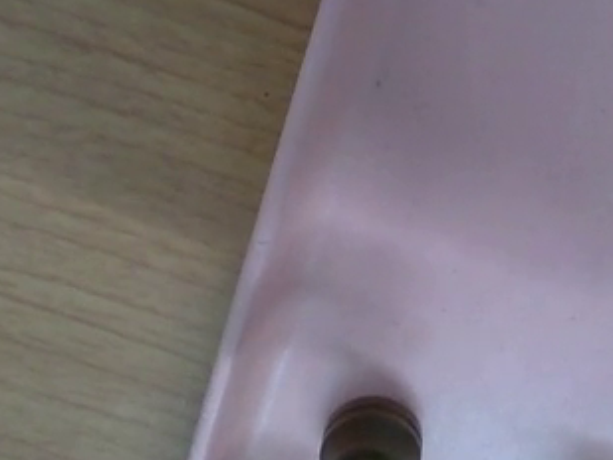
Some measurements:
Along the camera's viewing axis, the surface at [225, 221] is 0.131m out.
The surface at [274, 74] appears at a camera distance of 0.124m.
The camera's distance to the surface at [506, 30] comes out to 0.115m.
